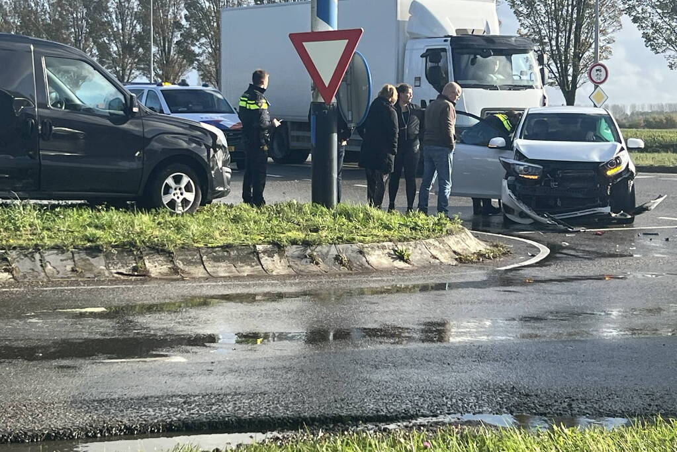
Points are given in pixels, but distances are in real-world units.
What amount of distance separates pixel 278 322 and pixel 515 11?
43.7 meters

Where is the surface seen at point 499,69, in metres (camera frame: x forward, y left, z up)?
(22.88, -3.33, 3.22)

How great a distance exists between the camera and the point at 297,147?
26.6 meters

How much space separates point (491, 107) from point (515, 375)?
1678 cm

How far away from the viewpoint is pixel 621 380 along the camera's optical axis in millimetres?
5992

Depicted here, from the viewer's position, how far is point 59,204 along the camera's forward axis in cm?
1323

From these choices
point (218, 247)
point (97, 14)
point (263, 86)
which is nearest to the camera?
point (218, 247)

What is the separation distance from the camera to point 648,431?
15.7ft

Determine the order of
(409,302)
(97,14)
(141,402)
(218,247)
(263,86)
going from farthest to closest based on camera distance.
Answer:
(97,14), (263,86), (218,247), (409,302), (141,402)

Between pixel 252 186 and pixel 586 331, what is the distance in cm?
756

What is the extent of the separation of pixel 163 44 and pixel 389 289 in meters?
50.7

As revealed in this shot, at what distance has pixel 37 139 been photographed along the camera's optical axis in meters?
11.6

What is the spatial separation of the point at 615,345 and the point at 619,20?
146 feet

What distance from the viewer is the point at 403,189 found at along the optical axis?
2091 centimetres

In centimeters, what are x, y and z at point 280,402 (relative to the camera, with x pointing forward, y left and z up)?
(541, 28, -86)

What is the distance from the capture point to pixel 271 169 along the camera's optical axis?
85.9 ft

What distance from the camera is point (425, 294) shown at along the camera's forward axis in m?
8.87

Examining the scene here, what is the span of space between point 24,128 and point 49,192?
730 millimetres

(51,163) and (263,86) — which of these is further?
(263,86)

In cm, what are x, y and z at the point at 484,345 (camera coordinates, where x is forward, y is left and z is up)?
(680, -90, -73)

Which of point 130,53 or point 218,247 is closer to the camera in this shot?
point 218,247

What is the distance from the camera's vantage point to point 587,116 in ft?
52.1
